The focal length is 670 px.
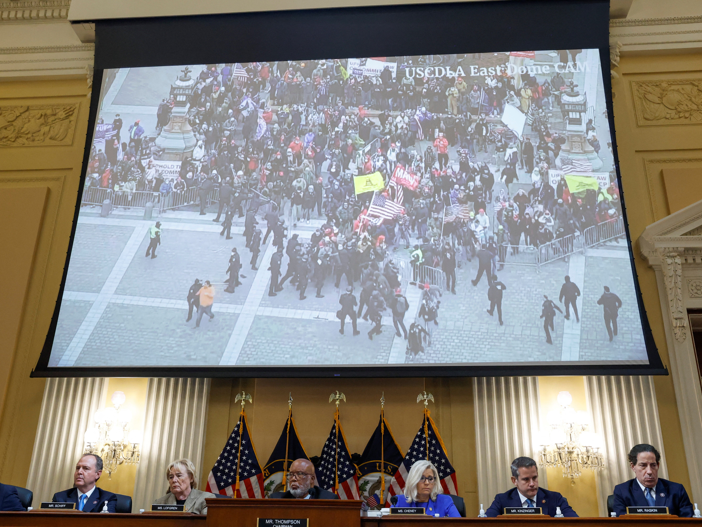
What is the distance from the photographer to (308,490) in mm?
5130

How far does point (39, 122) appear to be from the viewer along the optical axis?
849 cm

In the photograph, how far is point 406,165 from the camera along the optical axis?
7228 millimetres

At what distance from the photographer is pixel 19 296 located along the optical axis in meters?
7.43

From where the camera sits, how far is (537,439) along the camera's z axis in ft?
20.7

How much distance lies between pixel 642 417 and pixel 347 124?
425cm

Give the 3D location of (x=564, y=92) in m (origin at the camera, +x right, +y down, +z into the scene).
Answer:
(2.37, -1.89, 7.45)

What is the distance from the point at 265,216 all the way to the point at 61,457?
10.2 feet

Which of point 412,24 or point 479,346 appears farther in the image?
point 412,24

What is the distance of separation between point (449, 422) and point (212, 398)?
2.39 m

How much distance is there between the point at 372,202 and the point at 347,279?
0.92m

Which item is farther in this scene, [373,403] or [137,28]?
[137,28]

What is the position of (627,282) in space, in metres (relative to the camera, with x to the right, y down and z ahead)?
(2.70, 0.19, 6.54)

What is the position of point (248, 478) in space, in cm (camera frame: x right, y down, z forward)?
(-94, 196, 615)

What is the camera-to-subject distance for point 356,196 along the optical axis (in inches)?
281

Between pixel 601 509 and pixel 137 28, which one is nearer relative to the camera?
pixel 601 509

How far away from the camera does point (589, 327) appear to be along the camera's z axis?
636 centimetres

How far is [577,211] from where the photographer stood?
6869 mm

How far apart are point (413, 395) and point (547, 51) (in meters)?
4.18

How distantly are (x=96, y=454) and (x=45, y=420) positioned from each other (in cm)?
81

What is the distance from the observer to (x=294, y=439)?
21.0ft
